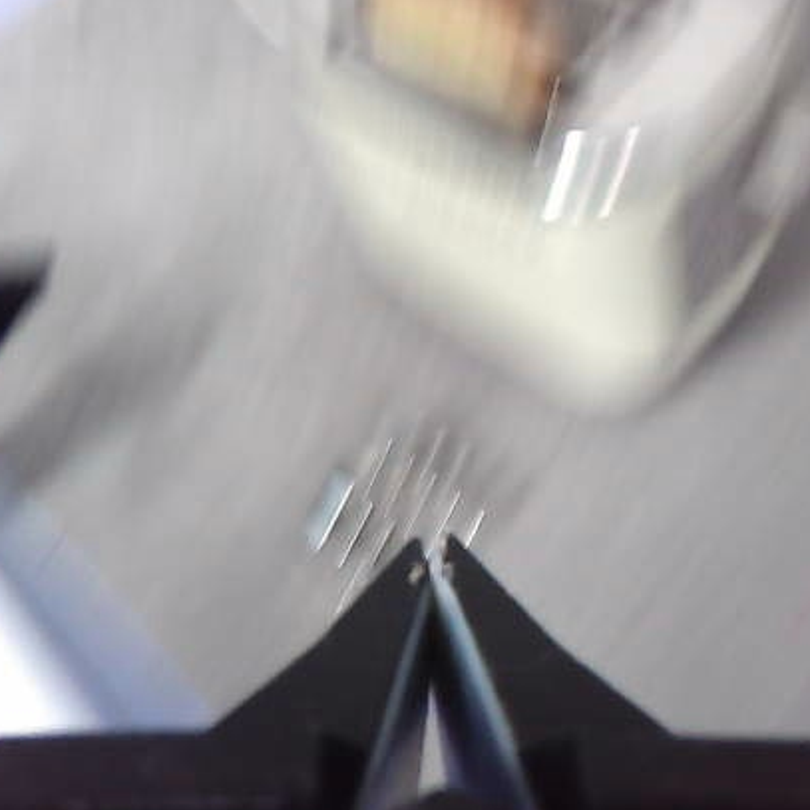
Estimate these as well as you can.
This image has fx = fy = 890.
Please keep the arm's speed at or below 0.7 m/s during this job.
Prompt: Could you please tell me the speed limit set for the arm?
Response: The arm's speed limit is 0.7 m/s.

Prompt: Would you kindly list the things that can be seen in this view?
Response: In view are dark pointed gripper jaws, a blurry pale rounded object with something yellow-orange and brown at the top, a small shiny item near the jaw tips, and a grey surface.

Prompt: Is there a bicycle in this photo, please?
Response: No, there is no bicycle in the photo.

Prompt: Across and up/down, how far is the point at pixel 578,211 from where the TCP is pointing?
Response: 6.4 cm to the right and 0.1 cm up.

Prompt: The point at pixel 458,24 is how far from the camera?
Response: About 43.9 cm.

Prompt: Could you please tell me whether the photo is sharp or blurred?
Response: Most of the photo is blurred, as if the camera was moving.

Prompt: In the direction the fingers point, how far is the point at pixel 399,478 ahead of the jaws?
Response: About 37.6 cm.

